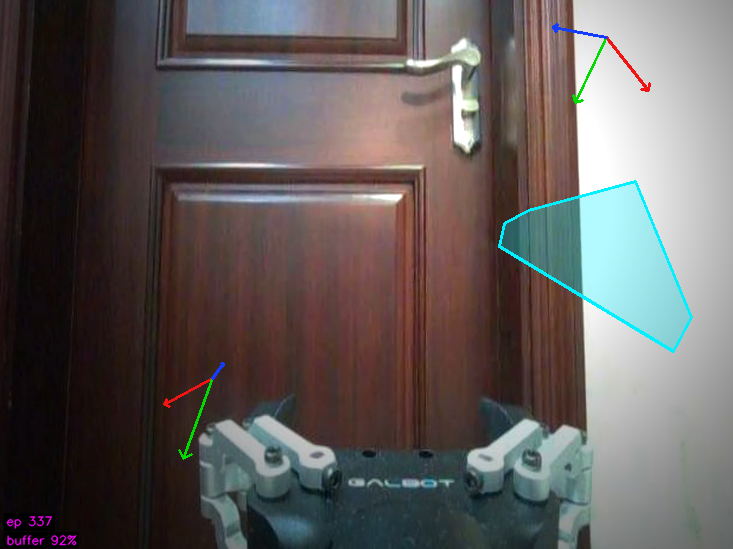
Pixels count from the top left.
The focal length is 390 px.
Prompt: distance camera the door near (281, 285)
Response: 62.7 cm

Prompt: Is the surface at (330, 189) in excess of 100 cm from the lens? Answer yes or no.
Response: No

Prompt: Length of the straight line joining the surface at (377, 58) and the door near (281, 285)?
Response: 32.8 cm

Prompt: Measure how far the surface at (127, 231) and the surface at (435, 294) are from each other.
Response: 50.7 cm

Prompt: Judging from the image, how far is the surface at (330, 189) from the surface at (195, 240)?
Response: 22.9 cm

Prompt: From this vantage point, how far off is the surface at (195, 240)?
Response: 63.0 cm

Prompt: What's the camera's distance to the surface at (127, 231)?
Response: 62.8 cm

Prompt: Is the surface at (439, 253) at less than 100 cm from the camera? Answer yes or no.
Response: Yes

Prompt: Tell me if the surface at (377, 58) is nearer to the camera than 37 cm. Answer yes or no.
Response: No

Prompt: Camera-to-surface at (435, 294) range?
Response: 62.3 cm

